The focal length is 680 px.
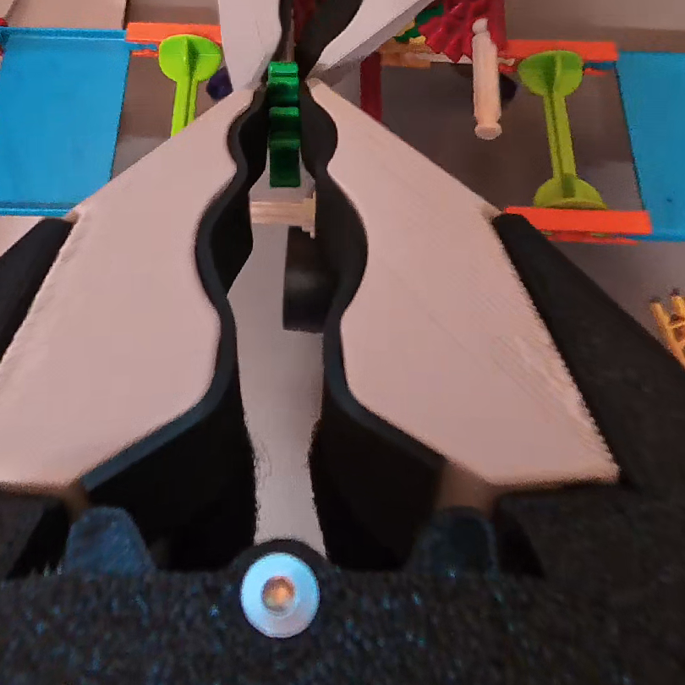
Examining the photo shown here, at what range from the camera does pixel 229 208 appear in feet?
0.314

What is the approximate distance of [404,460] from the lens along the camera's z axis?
74 mm

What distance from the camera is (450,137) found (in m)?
0.252

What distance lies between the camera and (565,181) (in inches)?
7.18

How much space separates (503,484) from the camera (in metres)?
0.070

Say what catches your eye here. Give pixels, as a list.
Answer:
- green connector [280,124]

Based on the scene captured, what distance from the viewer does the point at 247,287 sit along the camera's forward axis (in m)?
0.256

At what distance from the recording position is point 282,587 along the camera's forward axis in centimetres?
5.9
